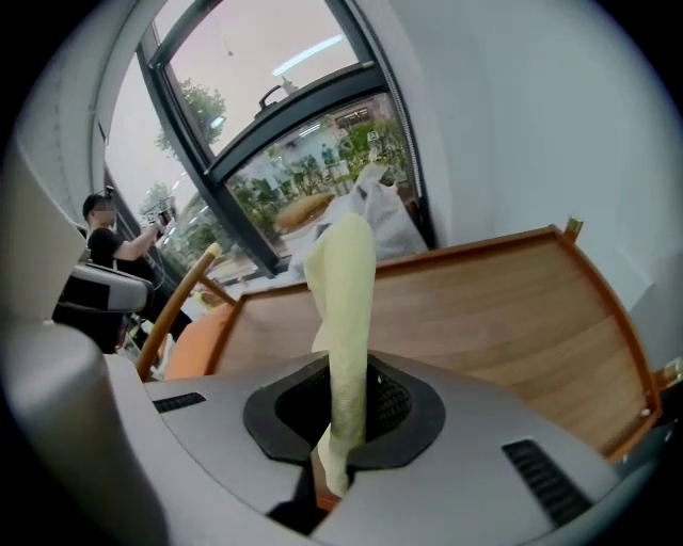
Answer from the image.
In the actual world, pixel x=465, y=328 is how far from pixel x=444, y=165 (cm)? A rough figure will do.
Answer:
About 31 cm.
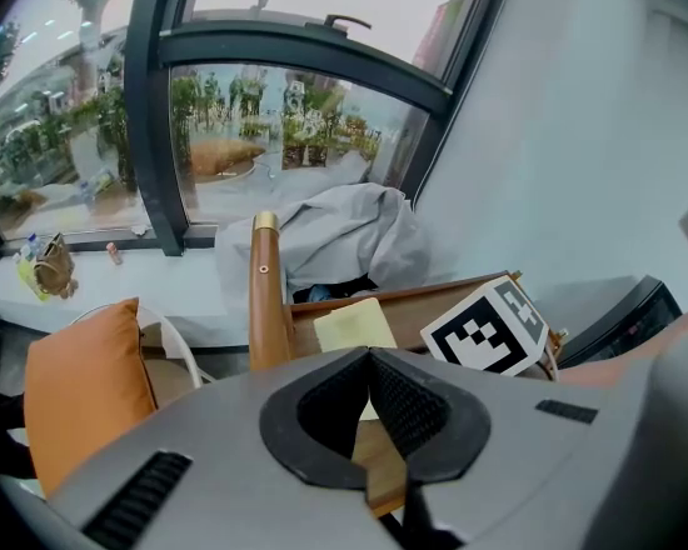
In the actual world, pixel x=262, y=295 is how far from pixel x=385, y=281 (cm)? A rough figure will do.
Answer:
About 45 cm.
